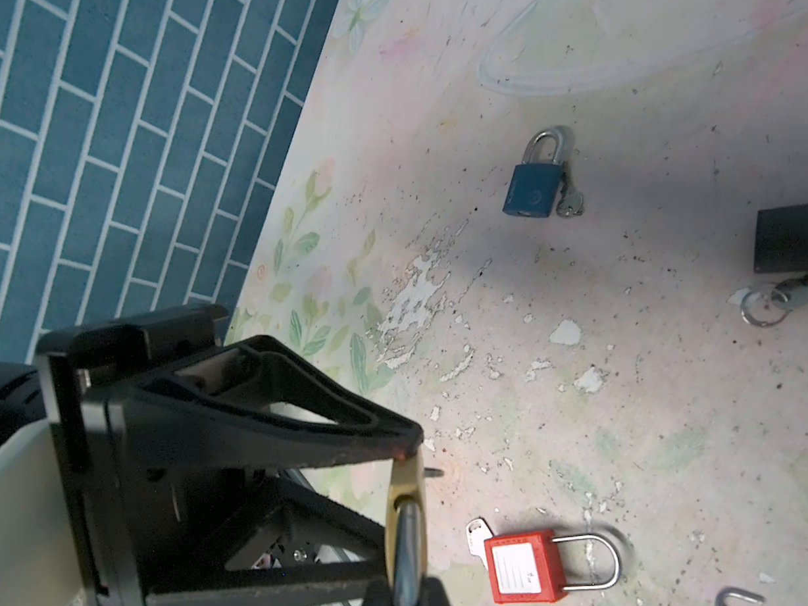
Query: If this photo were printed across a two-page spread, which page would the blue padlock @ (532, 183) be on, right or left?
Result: Right
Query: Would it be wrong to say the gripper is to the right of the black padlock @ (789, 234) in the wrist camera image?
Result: Yes
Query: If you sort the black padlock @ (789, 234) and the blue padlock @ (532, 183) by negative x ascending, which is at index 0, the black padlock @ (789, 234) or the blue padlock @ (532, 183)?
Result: The black padlock
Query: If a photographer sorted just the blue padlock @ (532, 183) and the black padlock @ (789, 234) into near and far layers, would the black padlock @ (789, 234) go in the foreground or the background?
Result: The foreground
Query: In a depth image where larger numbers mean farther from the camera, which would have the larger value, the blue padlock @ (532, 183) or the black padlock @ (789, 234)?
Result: The blue padlock
